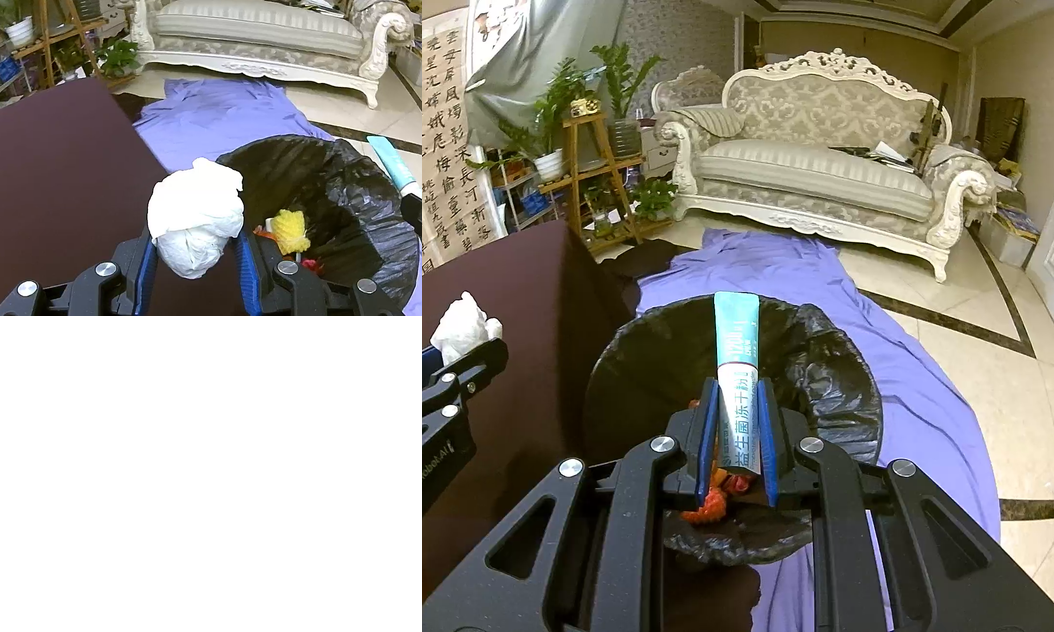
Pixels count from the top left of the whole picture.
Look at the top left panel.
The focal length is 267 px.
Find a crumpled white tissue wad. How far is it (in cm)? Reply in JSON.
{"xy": [197, 215], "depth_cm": 9.5}
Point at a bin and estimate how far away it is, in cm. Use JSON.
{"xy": [345, 191], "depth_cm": 32.7}
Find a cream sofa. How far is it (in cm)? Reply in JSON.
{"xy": [262, 21], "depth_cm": 129.9}
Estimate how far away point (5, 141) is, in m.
0.259
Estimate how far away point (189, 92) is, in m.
1.525
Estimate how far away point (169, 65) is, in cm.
181.2
